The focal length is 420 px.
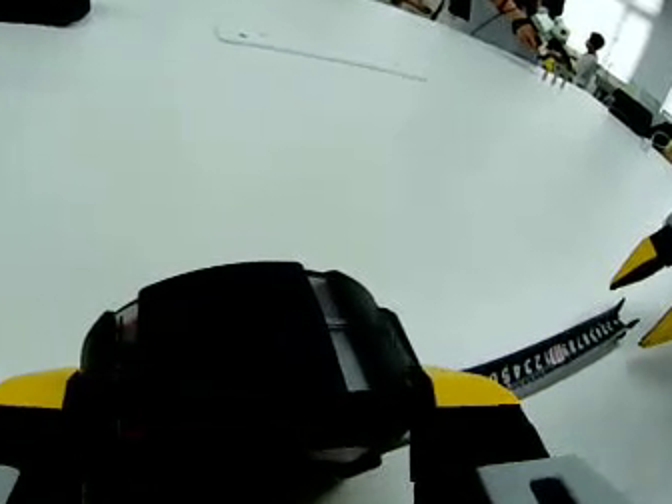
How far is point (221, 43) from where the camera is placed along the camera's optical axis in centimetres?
41.3

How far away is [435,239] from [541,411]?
13.5 centimetres

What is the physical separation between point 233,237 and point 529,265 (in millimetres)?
223

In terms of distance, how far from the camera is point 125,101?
268 mm

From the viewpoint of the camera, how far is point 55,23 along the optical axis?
0.32 metres

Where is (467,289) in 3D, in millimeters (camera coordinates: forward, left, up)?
(257, -82, -25)

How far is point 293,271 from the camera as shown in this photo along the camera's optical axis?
0.09 meters

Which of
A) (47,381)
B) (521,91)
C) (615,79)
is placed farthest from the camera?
(615,79)

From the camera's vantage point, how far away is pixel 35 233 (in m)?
0.17

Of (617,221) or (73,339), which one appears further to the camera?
(617,221)

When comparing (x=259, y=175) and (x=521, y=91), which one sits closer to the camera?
(x=259, y=175)

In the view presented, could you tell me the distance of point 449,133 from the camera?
17.42 inches

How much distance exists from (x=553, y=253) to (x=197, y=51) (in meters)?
0.39

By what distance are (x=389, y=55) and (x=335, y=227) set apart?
1.546ft

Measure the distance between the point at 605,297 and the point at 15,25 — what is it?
63.0 centimetres

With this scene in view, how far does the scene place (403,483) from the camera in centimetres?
15.5

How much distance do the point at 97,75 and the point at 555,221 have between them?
0.44m

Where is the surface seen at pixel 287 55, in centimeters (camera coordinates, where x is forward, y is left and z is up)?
(44.8, 5.2, 22.5)

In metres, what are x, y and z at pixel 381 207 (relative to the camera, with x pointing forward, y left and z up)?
(0.288, -0.031, 0.030)

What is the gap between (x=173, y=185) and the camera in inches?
8.91

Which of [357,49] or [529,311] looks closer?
[529,311]

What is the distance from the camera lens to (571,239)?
0.37 metres

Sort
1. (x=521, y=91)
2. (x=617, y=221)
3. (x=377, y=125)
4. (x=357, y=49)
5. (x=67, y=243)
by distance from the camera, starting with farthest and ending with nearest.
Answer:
(x=521, y=91) → (x=357, y=49) → (x=617, y=221) → (x=377, y=125) → (x=67, y=243)
